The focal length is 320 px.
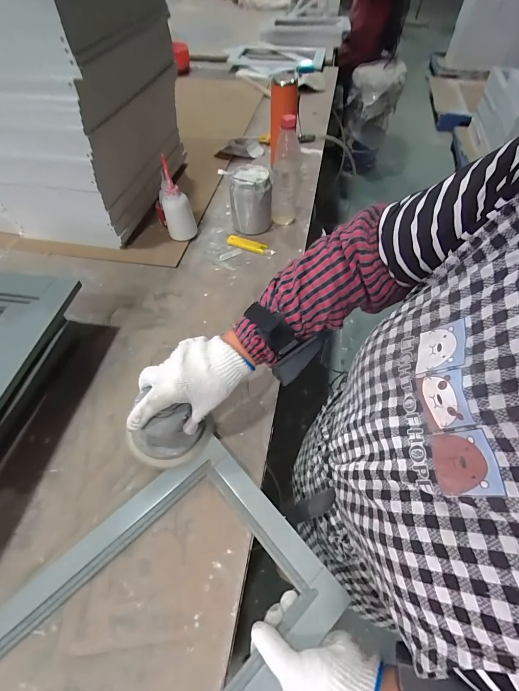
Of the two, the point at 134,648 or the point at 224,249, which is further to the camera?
the point at 224,249

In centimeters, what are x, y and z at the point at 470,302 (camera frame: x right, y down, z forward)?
(14.1, -2.9, 21.5)

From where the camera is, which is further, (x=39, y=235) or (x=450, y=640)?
(x=39, y=235)

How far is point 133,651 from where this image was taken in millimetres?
329

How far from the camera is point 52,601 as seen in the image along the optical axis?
1.133 feet

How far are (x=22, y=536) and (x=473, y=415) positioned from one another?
0.499 metres

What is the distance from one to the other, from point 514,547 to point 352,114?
90.75 inches

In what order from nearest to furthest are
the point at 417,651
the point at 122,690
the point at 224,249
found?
the point at 417,651 < the point at 122,690 < the point at 224,249

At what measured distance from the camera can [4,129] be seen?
1.645ft

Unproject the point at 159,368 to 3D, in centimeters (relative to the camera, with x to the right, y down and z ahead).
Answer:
(-12.1, 2.8, 38.9)

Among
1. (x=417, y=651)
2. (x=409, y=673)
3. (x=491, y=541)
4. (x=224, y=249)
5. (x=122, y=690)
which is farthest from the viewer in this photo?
(x=224, y=249)

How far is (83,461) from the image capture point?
0.439 metres

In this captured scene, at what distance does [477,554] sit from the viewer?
172 mm

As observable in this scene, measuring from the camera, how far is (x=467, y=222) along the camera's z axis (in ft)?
0.797

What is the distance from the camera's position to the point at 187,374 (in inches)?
14.48

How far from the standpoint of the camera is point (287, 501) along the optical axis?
94.7 centimetres

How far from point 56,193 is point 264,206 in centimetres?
40.0

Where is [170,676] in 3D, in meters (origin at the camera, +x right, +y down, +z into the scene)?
(-0.088, 0.328, 0.316)

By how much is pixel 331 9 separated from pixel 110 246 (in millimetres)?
2103

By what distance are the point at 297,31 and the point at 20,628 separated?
2.161 meters

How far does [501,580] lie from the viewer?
0.532 ft

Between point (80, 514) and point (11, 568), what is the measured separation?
84 millimetres
